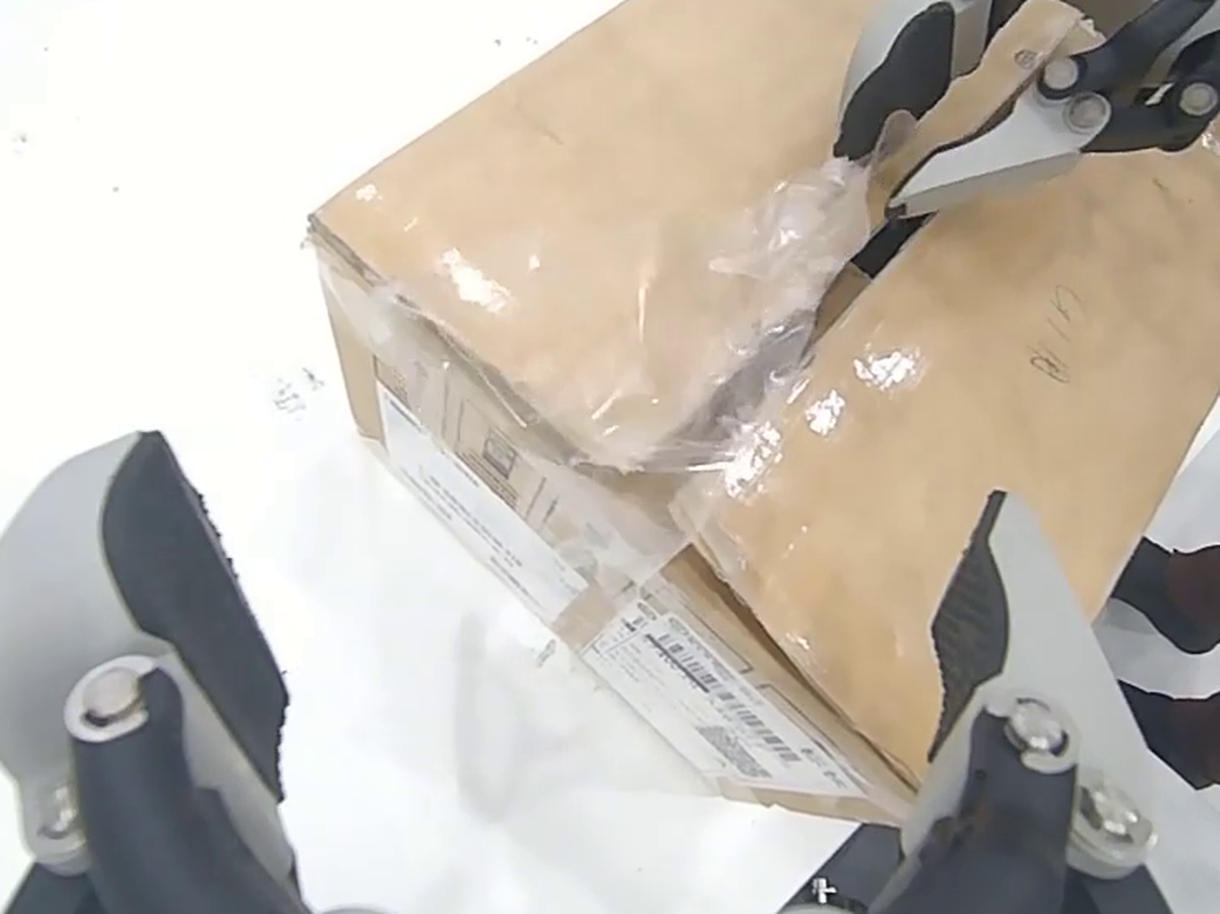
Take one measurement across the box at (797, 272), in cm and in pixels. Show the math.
True span ≈ 23.8 cm
Edges: (559, 46), (1115, 574)
Apparent span = sqrt((1115 - 559)^2 + (574 - 46)^2) = 767 px
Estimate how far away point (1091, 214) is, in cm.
27.4
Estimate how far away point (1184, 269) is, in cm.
27.6
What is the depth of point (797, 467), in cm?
21.6
